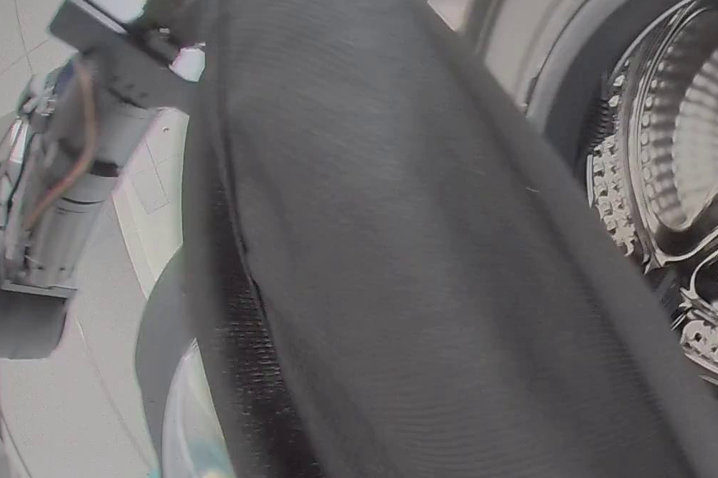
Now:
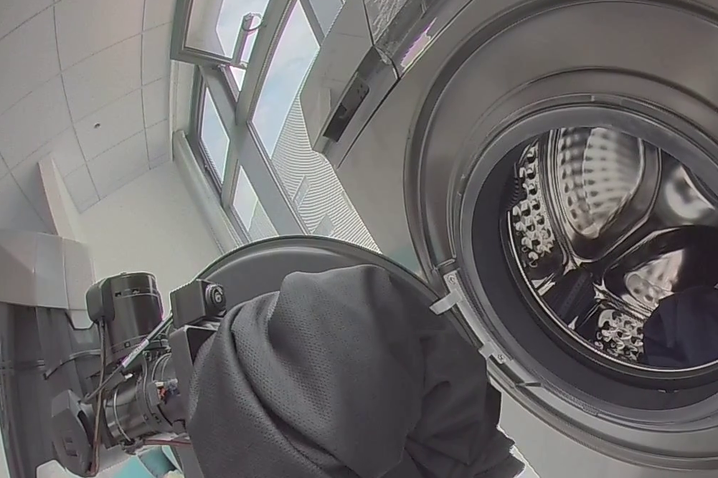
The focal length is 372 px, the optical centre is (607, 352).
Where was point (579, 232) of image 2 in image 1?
[662, 223]
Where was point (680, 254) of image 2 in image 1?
out of view
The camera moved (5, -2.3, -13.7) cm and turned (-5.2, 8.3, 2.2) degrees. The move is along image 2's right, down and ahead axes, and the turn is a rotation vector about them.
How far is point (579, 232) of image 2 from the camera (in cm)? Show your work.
Same point in image 1: (662, 223)
Lens distortion: small
Corrected for the turn = (662, 223) rotated by (5.2, -8.3, -2.2) degrees = (603, 184)
Disparity in y = 184 - 232 = -48 px
Pixels from centre = 184 - 352 = -168 px
Depth = (focal length * move down - pixels from centre * move ahead) / disparity = (372 * (-2.3) - (-168) * (-13.7)) / (-48) = (-855.6 - 2301.6) / (-48) = -3157.2 / (-48) = 65.8 cm
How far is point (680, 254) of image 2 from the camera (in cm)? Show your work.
Same point in image 1: out of view, so can't triangulate
Estimated depth ~ 58.2 cm
